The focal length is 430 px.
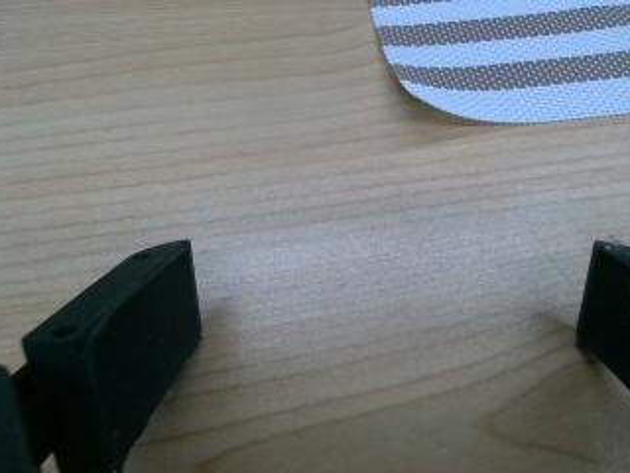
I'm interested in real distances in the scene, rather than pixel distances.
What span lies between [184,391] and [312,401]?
0.028 metres

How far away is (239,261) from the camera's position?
11.0cm

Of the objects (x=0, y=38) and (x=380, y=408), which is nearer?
(x=380, y=408)

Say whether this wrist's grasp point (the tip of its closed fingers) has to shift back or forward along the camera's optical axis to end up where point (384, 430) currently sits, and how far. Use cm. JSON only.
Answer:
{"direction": "back", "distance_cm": 2.3}

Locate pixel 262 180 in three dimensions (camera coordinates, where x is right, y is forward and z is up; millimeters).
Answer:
(-14, 120, 16)

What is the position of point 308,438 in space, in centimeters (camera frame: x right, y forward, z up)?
(-0.1, 9.0, -4.2)

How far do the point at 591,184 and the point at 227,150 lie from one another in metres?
0.103

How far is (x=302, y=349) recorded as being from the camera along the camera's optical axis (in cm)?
9.8

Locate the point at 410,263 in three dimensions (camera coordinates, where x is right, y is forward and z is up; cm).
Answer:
(2.4, 10.6, -0.7)

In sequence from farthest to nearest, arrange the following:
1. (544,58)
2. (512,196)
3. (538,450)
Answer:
(544,58)
(512,196)
(538,450)

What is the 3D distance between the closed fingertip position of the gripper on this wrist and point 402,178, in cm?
2.5

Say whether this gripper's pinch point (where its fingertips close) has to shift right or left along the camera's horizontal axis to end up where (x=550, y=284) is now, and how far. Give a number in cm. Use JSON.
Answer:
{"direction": "right", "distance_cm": 4.0}

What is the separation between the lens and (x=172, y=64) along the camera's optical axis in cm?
14.4

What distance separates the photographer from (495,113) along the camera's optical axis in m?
0.125

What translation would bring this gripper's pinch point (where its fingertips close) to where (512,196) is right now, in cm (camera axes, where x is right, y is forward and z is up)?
(3.6, 0.0, 1.9)

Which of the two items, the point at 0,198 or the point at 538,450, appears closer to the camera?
the point at 538,450

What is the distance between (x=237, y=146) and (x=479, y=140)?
0.232 ft

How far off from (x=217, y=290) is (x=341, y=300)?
3.0 centimetres

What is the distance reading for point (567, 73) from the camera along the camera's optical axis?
0.131m

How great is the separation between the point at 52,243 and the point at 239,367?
6.1 centimetres

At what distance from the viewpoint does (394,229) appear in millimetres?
111

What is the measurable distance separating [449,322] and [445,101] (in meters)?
0.066

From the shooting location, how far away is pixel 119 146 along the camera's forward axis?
12.9 cm

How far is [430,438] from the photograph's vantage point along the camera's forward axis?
0.288 ft

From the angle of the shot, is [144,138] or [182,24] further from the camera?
[182,24]

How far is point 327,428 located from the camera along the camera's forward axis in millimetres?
90

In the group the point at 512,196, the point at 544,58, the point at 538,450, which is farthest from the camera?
the point at 544,58
